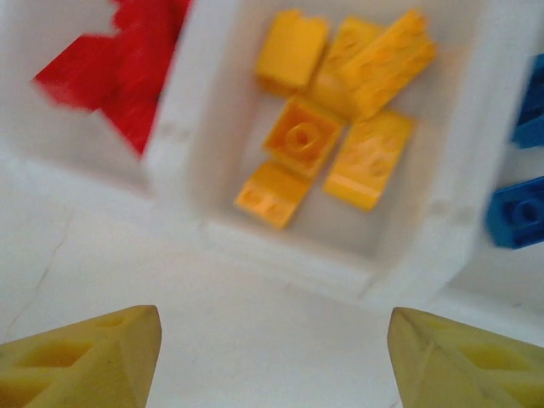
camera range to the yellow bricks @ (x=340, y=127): 6.7 inches
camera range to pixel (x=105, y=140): 9.4 inches
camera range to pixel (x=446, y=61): 6.8 inches
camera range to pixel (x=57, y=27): 7.8 inches
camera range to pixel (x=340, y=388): 8.1 inches
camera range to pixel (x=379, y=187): 7.4 inches
